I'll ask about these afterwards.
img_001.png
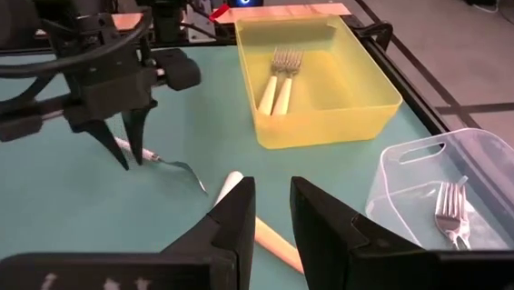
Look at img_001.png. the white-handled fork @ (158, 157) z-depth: 37 cm.
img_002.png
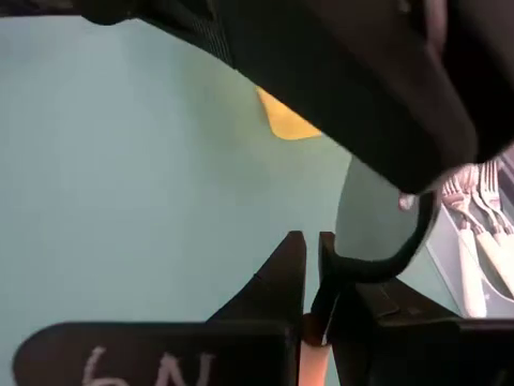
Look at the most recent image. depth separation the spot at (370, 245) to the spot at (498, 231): 26 cm.
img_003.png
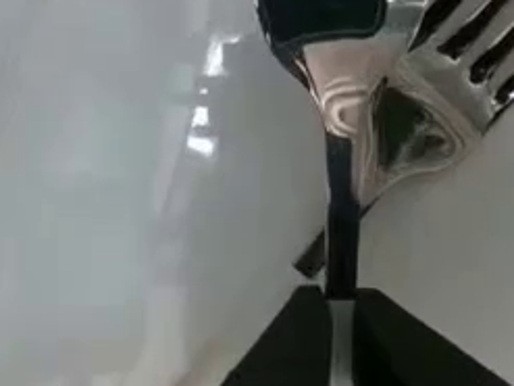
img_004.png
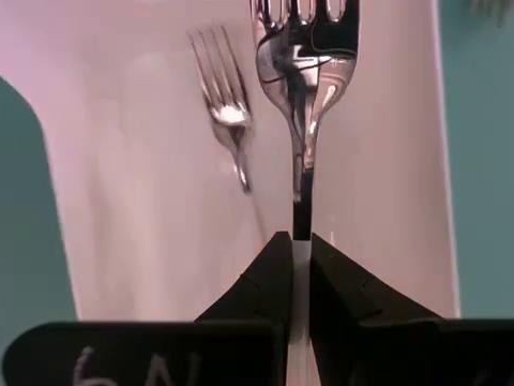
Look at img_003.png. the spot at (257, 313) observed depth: 12 cm.
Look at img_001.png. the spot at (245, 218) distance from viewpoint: 7 cm.
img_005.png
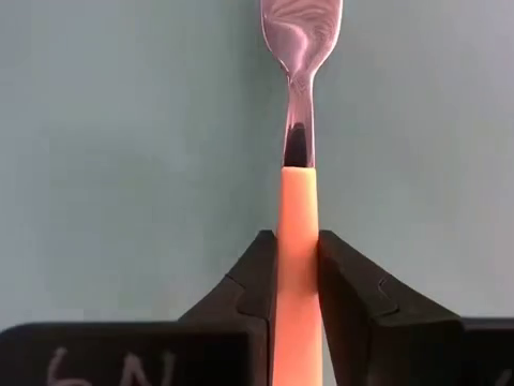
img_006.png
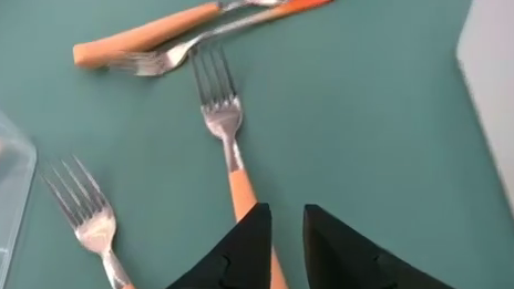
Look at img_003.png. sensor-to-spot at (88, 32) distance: 12 cm.
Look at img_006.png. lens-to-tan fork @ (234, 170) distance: 21 cm.
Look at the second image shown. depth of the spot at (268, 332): 3 cm.
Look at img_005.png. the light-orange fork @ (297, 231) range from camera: 10 cm.
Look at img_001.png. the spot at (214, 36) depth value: 55 cm.
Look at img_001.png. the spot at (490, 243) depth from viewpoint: 31 cm.
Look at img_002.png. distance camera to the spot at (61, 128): 39 cm.
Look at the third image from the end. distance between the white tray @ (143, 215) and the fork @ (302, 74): 13 cm.
